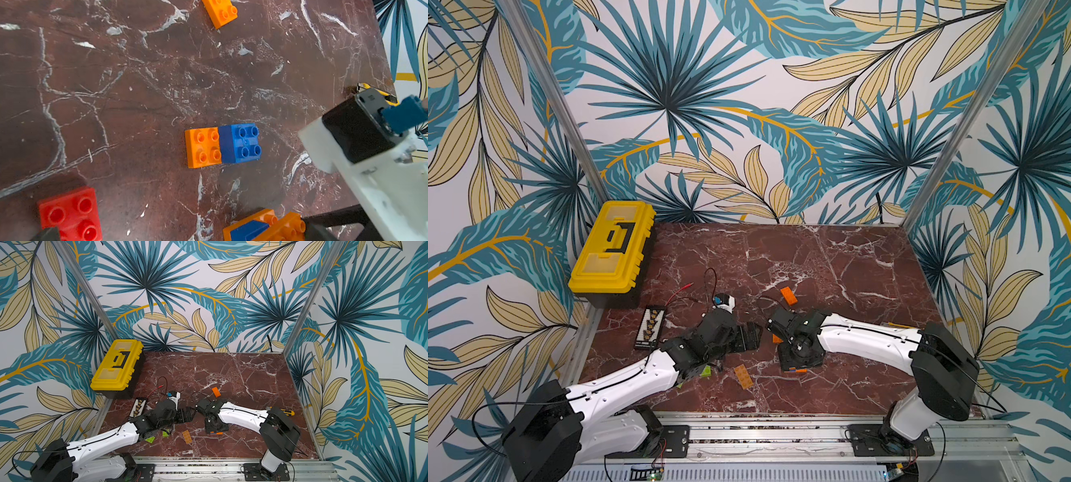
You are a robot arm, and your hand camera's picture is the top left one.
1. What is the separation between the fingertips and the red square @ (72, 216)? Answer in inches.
approximately 3.6 inches
